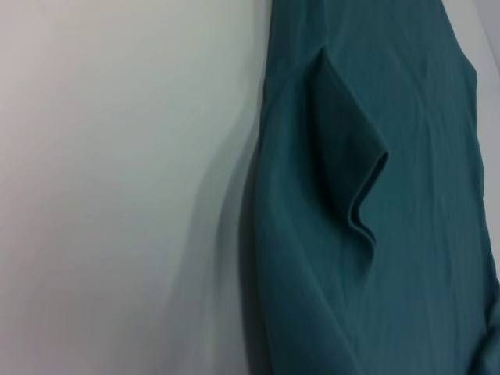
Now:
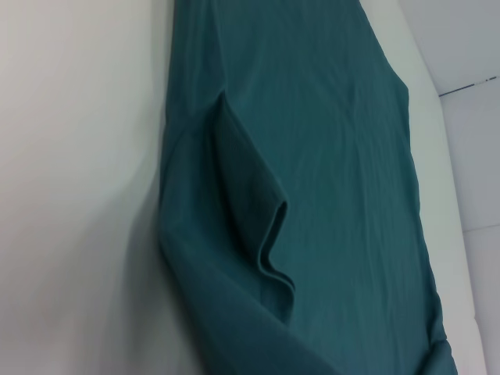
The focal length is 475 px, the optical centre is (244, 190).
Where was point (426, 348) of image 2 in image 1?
[484, 331]
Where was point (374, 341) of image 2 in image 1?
[438, 314]
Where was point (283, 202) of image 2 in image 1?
[385, 153]
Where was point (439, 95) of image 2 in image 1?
out of view
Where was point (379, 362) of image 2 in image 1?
[442, 335]
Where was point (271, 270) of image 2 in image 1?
[358, 224]
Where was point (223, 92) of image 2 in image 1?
[323, 47]
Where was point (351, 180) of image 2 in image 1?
[422, 155]
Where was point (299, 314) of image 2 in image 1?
[375, 275]
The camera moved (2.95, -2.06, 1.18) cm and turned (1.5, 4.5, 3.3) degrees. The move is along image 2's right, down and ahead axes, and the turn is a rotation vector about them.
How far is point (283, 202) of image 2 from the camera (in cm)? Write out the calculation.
Same point in image 1: (385, 153)
Lens distortion: small
With the camera's turn undone = (385, 153) rotated by (-1.5, -4.5, -3.3) degrees = (343, 159)
Shift in x = 343 − 283 = 60 px
Pixels from centre = 343 − 244 = 99 px
Depth = (focal length × move right − pixels from centre × move ahead) ÷ shift = (475 × 2.95 − 99 × 1.18) ÷ 60 = (1401.25 − 116.82) ÷ 60 = 1284.43 ÷ 60 = 21.4 cm
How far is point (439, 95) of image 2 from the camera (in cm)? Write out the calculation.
Same point in image 1: out of view, so can't triangulate
Depth by eye ≈ 121.4 cm
